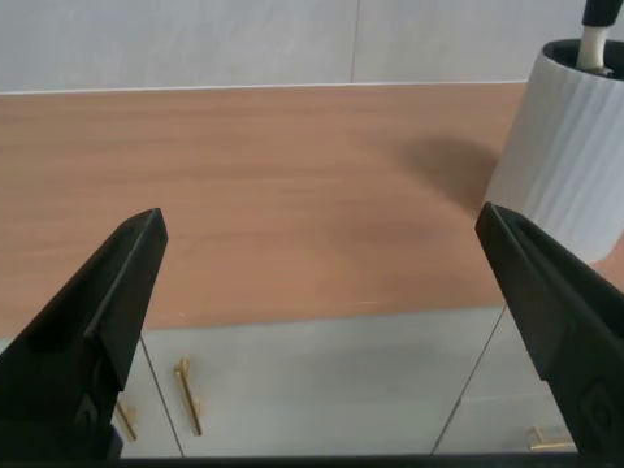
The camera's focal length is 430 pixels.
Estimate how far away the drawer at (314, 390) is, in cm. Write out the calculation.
True size ≈ 39.3 cm
Edge pixels: (166, 401), (465, 380)
Size in the image = √((465 − 166)² + (401 − 380)²) = 300 px
Distance from the camera = focal length × true size ÷ size in the image = 430 × 39.3 ÷ 300 = 56.3 cm
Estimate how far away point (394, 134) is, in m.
0.708
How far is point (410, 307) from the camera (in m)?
0.423
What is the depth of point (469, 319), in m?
0.467
